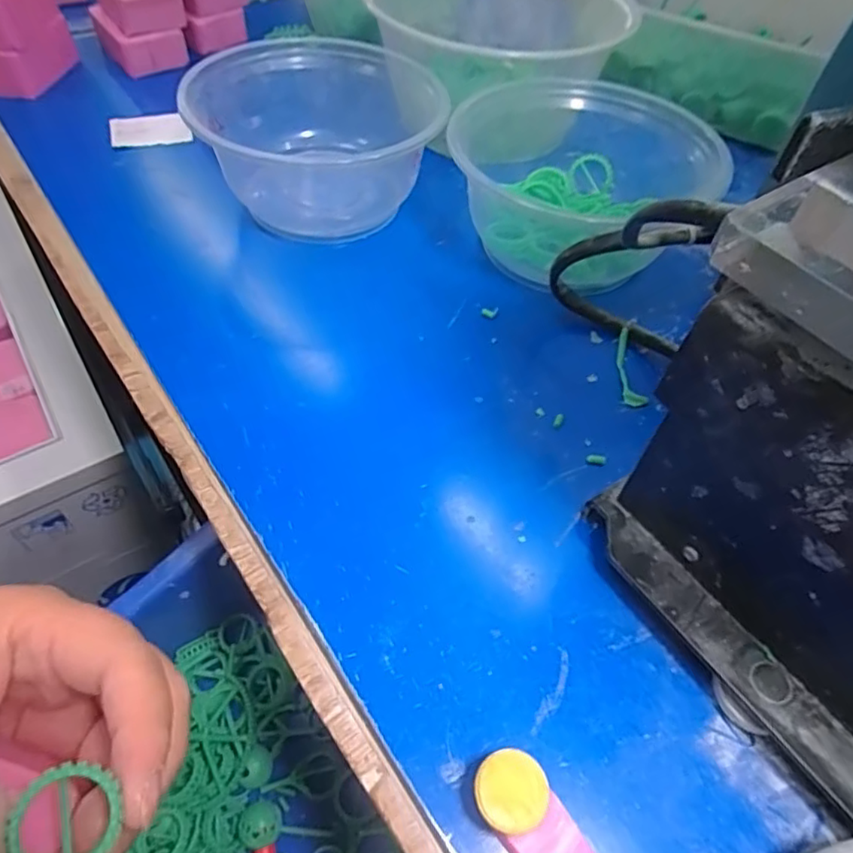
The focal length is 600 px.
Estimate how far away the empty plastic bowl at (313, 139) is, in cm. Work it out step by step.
Opposite edges: (177, 110), (451, 110)
Physical span ≈ 15.3 cm
Apparent span = 451 − 177 = 274 px
Depth = focal length × physical span ÷ apparent span = 600 × 15.3 ÷ 274 = 33.5 cm
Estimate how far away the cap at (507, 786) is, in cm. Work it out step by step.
Opposite edges: (510, 747), (510, 837)
Physical span ≈ 2.5 cm
Apparent span = 837 − 747 = 90 px
Depth = focal length × physical span ÷ apparent span = 600 × 2.5 ÷ 90 = 16.7 cm
